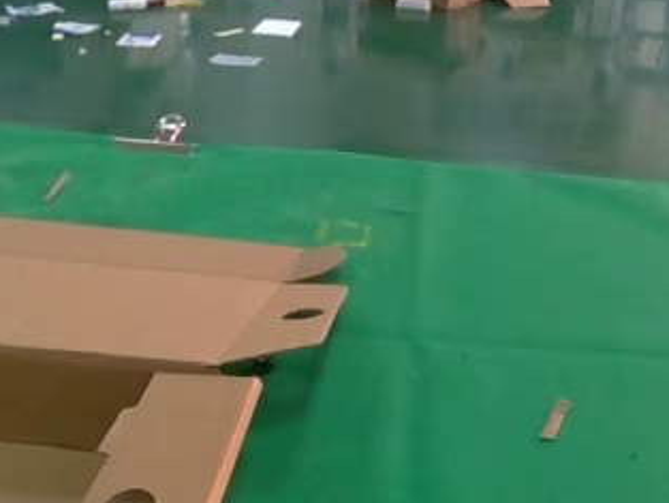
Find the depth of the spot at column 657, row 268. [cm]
Close to 60.3cm.
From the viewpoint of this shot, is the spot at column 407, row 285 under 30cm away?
No.
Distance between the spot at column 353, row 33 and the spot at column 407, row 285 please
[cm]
~325.4cm
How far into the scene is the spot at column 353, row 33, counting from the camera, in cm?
Roughly 367.6cm.
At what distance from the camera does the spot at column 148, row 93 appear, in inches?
About 118.3in.
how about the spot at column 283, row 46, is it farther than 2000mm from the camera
Yes.
